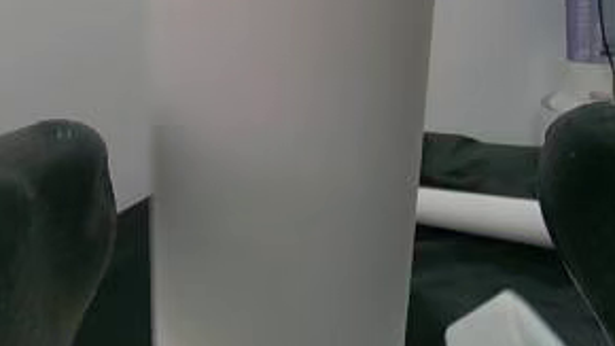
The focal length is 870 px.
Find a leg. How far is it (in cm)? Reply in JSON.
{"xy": [295, 113], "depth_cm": 9.4}
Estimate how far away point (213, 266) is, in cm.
9.9
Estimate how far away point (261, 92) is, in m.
0.09
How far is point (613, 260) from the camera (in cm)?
8.6
